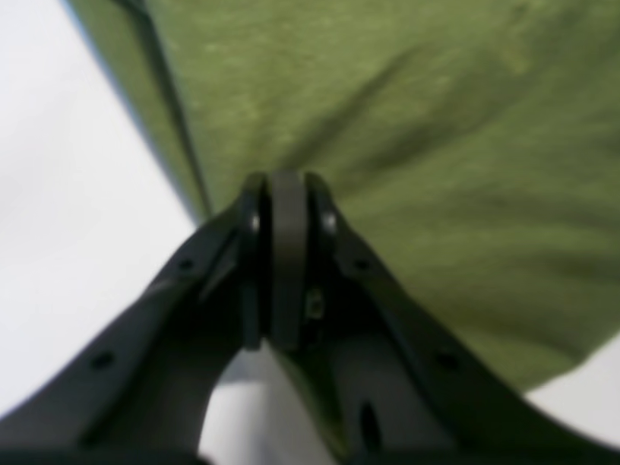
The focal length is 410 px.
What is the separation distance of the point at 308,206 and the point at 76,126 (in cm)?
7.9

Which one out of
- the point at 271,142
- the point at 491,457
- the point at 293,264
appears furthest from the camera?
the point at 271,142

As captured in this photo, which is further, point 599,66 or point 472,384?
point 599,66

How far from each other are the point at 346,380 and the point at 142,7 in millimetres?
138

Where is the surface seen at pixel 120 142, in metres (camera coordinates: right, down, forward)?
(-0.059, -0.028, 0.123)

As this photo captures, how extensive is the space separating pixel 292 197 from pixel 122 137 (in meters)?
0.06

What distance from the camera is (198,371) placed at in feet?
0.26

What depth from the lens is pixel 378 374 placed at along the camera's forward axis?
0.07 metres

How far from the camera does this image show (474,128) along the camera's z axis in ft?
0.53

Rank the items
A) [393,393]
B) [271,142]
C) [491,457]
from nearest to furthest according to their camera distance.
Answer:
[491,457] < [393,393] < [271,142]

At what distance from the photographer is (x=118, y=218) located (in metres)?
0.12

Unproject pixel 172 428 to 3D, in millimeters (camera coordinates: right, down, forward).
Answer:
(-24, 34, 69)

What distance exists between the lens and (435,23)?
16.2 cm

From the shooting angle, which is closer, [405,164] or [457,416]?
[457,416]

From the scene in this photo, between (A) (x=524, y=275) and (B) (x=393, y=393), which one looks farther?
(A) (x=524, y=275)

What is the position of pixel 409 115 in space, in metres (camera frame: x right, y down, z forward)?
(0.036, -0.044, 0.156)

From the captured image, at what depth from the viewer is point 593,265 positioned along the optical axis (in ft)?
0.51

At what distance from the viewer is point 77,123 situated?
0.12 m

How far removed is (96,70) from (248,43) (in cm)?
5.2

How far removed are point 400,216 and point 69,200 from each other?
0.11m

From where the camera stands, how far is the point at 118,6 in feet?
0.45

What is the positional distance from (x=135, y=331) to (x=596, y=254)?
0.16 m

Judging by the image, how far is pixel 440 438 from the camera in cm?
5.5
